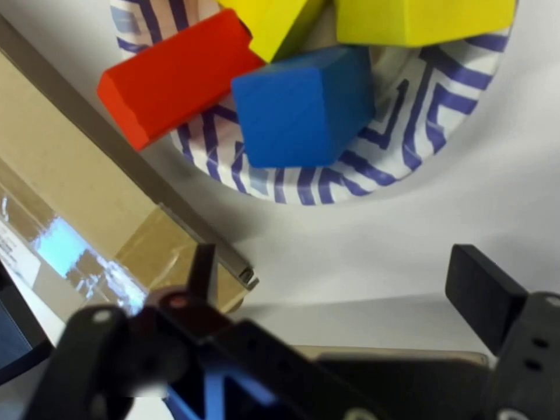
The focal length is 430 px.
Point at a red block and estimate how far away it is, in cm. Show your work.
Location: (160, 88)
Endpoints: (113, 116), (248, 34)
Span in the image = √((248 − 113)² + (116 − 34)²) = 158 px
Real span ≈ 6.1 cm
Depth = focal length × real span / span in the image = 430 × 6.1 / 158 = 16.6 cm
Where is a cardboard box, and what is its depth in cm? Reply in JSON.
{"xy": [27, 162], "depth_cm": 20.2}
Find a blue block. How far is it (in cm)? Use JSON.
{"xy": [305, 98], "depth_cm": 12.1}
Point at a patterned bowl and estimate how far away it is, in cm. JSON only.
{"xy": [431, 79], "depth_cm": 14.5}
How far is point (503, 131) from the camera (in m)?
0.166
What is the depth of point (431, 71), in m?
0.147
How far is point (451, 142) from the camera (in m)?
0.175
